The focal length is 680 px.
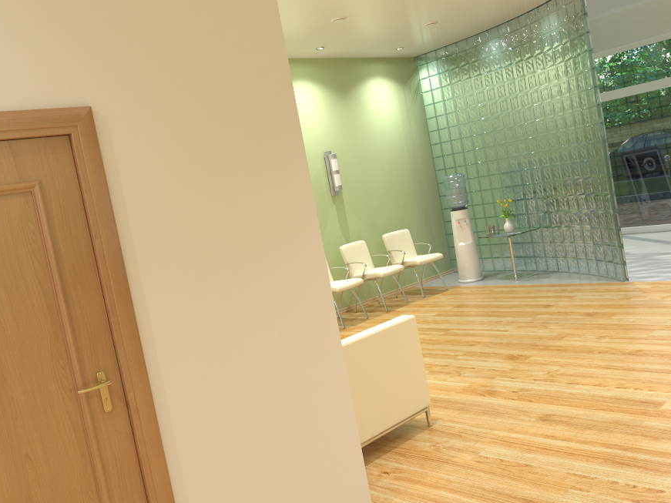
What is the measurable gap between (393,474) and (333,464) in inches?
27.3

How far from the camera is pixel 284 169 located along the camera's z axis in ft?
10.5

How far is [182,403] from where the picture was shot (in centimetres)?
279

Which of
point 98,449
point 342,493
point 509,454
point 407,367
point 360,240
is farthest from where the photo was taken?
point 360,240

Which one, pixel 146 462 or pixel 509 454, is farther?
pixel 509 454

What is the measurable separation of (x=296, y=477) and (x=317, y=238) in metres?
1.12

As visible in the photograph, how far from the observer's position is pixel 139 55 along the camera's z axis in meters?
2.74

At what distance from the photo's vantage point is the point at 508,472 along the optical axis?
364 centimetres

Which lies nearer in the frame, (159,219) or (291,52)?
(159,219)

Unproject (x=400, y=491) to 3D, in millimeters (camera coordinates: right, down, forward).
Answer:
(344, 1276, 3651)

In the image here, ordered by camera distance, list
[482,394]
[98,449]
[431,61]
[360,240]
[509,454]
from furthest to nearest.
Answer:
[431,61], [360,240], [482,394], [509,454], [98,449]

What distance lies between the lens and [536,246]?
9278 mm

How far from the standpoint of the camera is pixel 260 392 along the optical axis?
305 centimetres

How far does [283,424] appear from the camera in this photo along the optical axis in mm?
3125

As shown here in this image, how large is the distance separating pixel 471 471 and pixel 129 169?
2.41 meters

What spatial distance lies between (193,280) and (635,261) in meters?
7.39

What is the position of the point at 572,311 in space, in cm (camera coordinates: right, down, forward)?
(235, 60, 680)

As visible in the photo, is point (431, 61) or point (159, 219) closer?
point (159, 219)

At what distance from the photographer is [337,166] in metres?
8.90

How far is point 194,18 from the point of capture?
115 inches

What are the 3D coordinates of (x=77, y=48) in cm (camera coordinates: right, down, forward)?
(-97, -76, 256)

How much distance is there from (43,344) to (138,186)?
0.70m

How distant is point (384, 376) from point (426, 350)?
7.42ft
